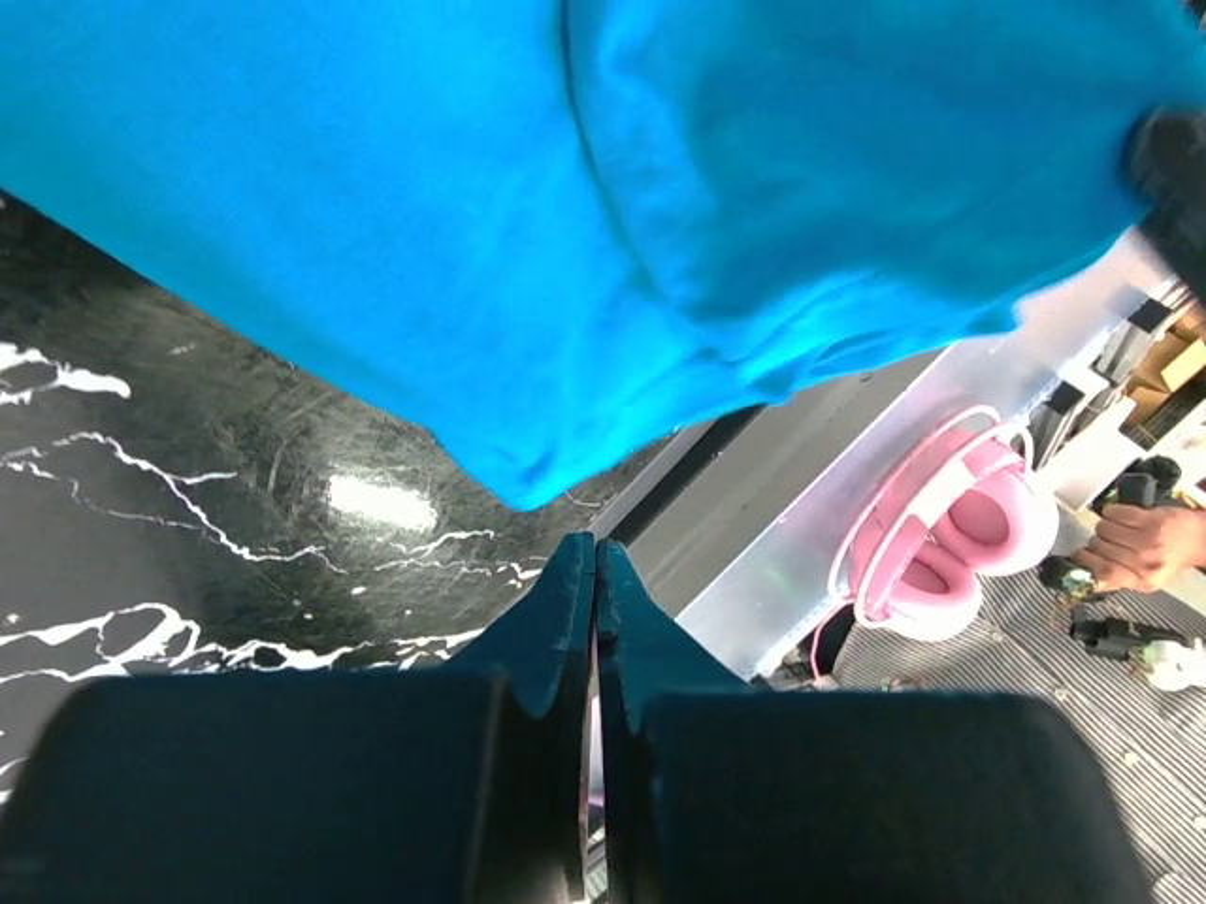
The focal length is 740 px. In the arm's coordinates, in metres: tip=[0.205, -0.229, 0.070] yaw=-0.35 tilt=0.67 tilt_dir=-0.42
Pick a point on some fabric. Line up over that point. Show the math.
Fabric: at (575, 230)
Spot straight below the gripper: (475, 418)
Gap right in the picture ≈ 0.028 m
Gap up in the picture ≈ 0.039 m
Picture right, in the arm's axes = (cos(yaw), sin(yaw)) = (cos(-0.35), sin(-0.35)) = (0.939, -0.343)
Picture up, in the arm's axes = (-sin(yaw), cos(yaw)) = (0.343, 0.939)
Move = gap right * picture right + gap up * picture up = 0.028 * (0.939, -0.343) + 0.039 * (0.343, 0.939) = (0.040, 0.027) m
Goal = tip + move = (0.205, -0.229) + (0.040, 0.027) = (0.245, -0.202) m
Distance to move = sqrt(0.040^2 + 0.027^2) = 0.048 m
Lined up already (within 0.02 m)? 0.048 >= 0.02, so no
